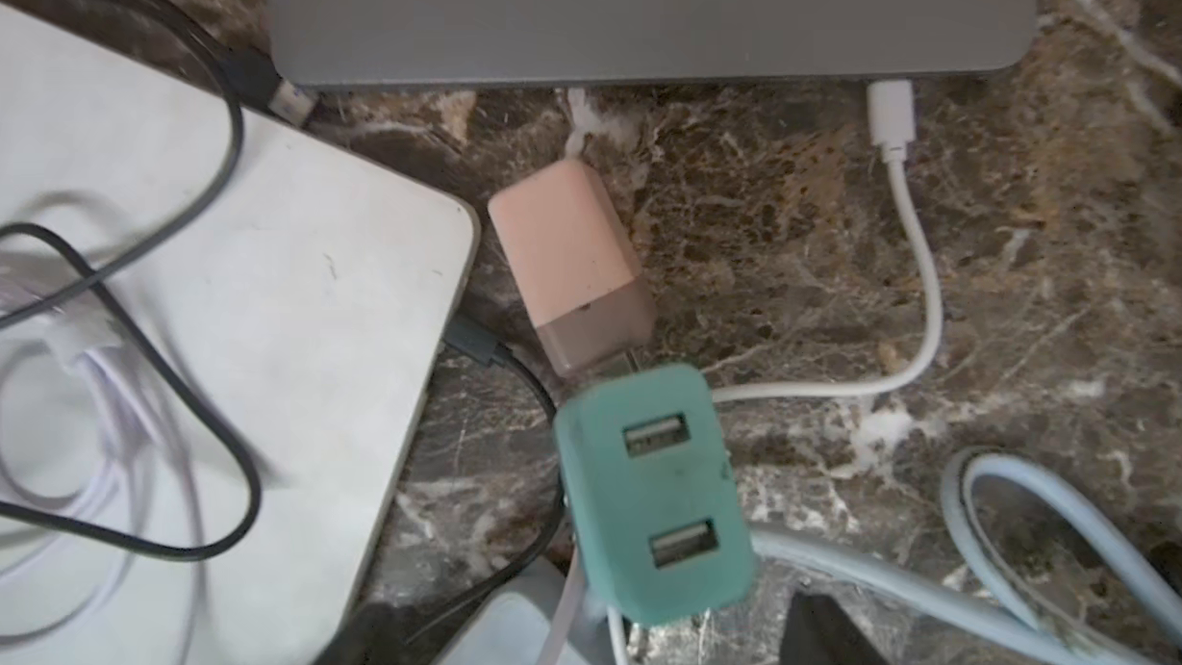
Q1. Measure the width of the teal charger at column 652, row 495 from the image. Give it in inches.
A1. Probably around 1.5 in.

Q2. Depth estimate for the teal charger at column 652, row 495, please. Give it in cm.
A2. Maybe 14.7 cm.

